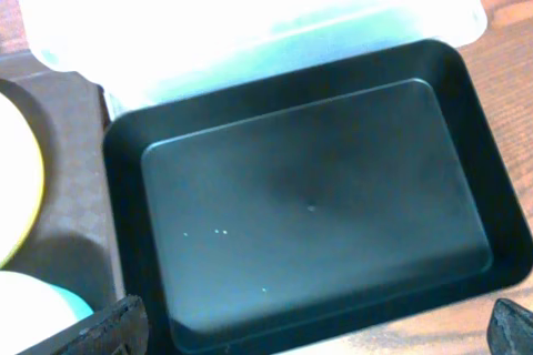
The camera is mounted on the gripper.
The along-axis distance from the fingertips to the black tray at column 320, row 217 works out to one hundred seventy-eight millimetres.
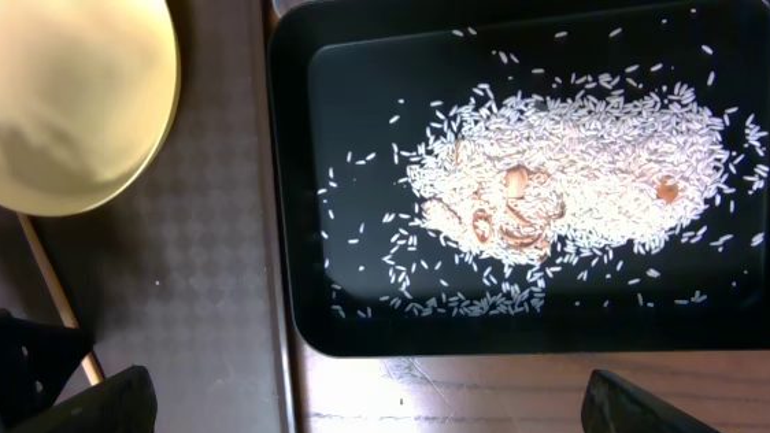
The along-axis distance from the fingertips to the black tray at column 362, row 54 works out to two hundred ten millimetres.
